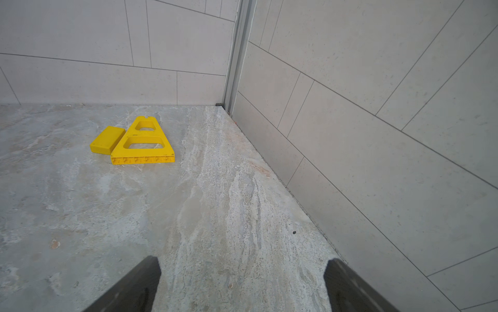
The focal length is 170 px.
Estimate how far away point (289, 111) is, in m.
0.38
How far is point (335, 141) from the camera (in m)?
0.30
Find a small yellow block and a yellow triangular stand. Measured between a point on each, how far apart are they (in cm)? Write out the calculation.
Small yellow block: at (102, 145), depth ≈ 29.9 cm
Yellow triangular stand: at (123, 155), depth ≈ 29.3 cm
Gap across the image ≈ 4.2 cm
Depth gap = 29.9 − 29.3 = 0.6 cm
Distance = √(gap across the image² + depth gap²) = √(4.2² + 0.6²) = 4.2 cm
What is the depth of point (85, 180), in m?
0.26
